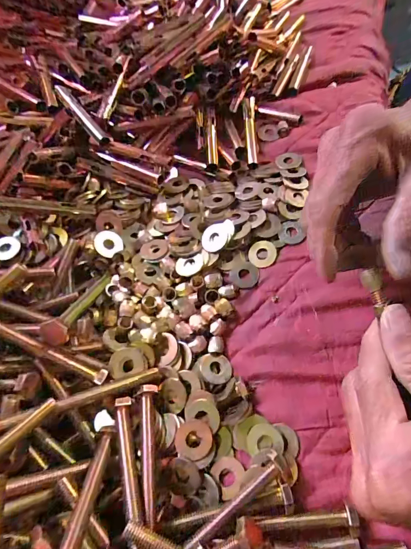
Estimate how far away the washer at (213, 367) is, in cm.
26.9
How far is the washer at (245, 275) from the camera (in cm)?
30.5
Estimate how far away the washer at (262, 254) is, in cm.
31.4
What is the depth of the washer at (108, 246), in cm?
32.5
